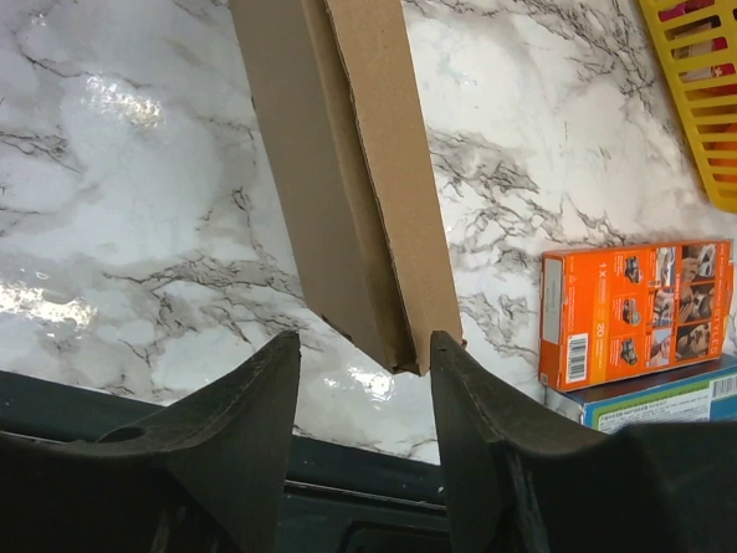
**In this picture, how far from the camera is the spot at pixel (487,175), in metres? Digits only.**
0.326

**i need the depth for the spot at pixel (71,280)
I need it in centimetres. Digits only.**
25.0

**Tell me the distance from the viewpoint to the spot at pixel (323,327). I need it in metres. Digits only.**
0.300

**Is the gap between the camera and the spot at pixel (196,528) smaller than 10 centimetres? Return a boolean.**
true

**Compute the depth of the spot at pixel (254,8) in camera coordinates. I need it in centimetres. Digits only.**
21.4

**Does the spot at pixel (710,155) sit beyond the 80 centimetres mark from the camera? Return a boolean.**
false

